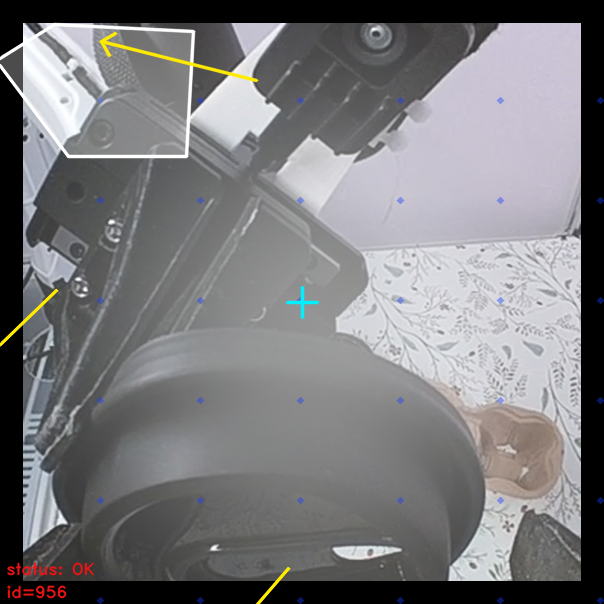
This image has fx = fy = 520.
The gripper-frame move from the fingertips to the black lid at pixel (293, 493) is 0.2 cm left, 3.0 cm up and 1.0 cm back.
